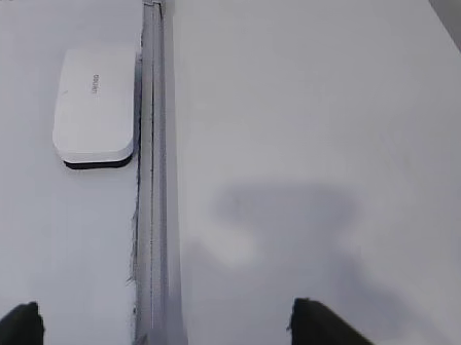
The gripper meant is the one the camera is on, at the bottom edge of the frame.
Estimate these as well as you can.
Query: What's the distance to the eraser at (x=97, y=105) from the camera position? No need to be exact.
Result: roughly 40 cm
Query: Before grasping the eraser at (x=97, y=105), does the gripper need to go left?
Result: yes
